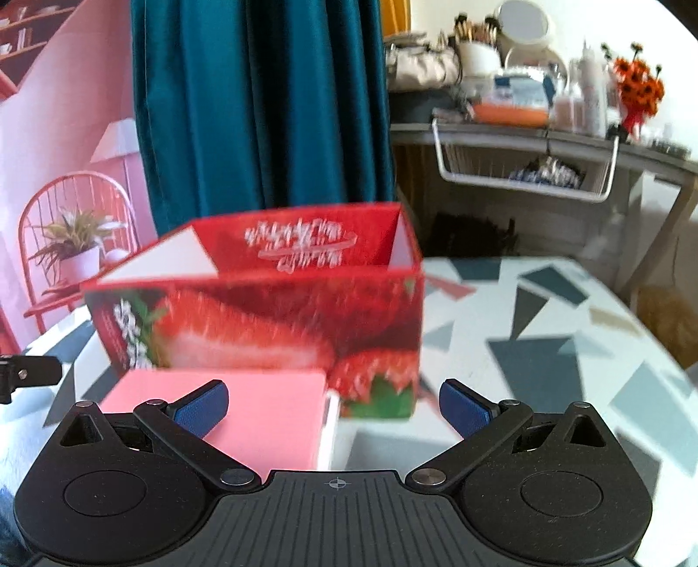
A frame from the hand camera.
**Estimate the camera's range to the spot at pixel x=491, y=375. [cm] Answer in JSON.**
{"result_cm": 28}

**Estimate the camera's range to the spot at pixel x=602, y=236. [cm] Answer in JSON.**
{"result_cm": 79}

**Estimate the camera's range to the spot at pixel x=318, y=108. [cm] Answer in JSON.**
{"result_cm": 48}

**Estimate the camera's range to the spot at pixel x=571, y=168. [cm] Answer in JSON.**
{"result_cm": 47}

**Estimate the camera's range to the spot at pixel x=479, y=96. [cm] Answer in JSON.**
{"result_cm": 61}

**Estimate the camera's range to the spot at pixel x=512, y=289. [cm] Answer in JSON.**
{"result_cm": 43}

